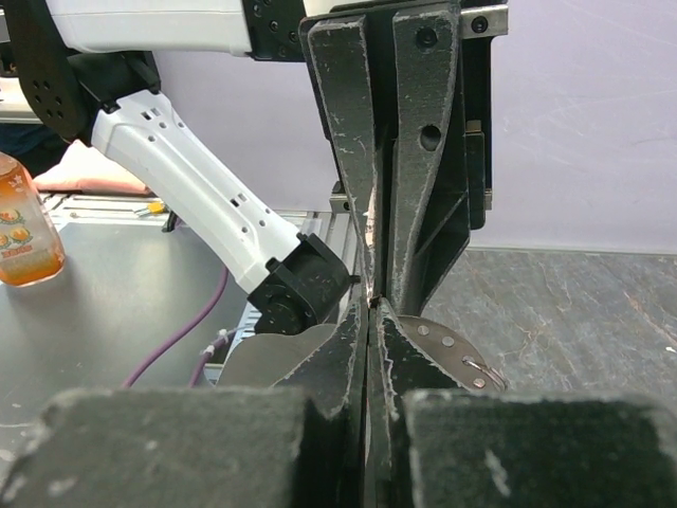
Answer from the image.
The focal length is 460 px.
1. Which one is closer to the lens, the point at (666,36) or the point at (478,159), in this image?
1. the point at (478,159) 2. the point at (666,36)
1. the point at (478,159)
